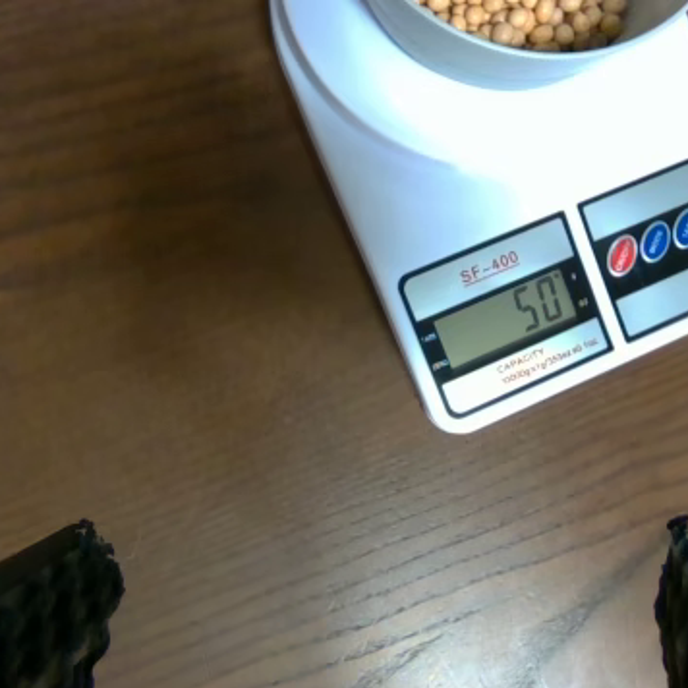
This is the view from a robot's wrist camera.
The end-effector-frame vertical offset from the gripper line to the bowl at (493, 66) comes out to 66 mm up.
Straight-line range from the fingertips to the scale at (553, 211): 168 mm.
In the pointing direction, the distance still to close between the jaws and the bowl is 119 mm.
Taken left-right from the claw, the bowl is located 29 mm to the right.
